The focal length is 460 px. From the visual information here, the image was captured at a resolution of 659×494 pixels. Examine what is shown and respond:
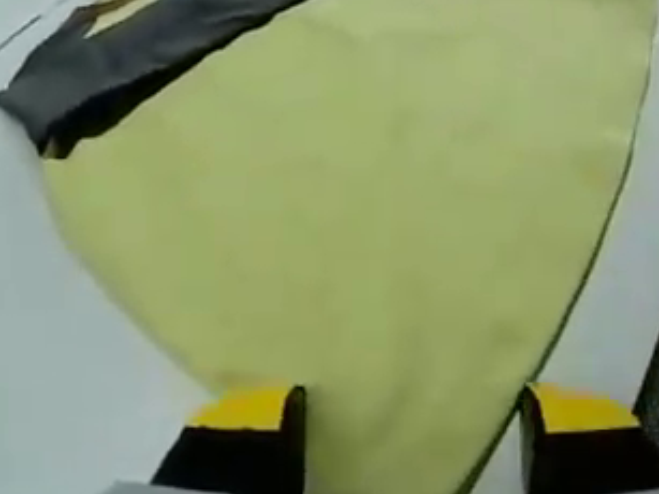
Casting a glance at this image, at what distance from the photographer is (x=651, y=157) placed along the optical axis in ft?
0.523

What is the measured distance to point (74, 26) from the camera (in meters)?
0.313

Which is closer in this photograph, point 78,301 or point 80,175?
point 78,301

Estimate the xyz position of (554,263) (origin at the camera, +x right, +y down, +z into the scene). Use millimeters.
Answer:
(77, 7, 142)

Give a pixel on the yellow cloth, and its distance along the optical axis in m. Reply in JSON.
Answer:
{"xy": [365, 168], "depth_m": 0.181}

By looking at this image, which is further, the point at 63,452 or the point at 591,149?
the point at 591,149

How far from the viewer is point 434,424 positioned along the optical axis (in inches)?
4.78

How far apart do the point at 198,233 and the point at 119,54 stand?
172mm

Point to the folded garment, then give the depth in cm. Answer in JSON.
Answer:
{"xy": [196, 7], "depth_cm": 27.8}

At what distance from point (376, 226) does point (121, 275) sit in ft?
0.340

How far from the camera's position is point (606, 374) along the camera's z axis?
119 mm

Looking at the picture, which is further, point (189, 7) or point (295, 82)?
point (189, 7)

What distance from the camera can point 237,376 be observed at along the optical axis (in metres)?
0.141

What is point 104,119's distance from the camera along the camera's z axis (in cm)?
22.1

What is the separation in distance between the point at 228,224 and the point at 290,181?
3.1 cm

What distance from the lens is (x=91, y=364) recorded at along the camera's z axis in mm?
154

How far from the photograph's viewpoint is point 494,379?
125mm

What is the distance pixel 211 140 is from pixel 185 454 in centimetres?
14.8

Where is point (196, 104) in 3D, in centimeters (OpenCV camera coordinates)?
(-7.0, -7.0, 21.8)
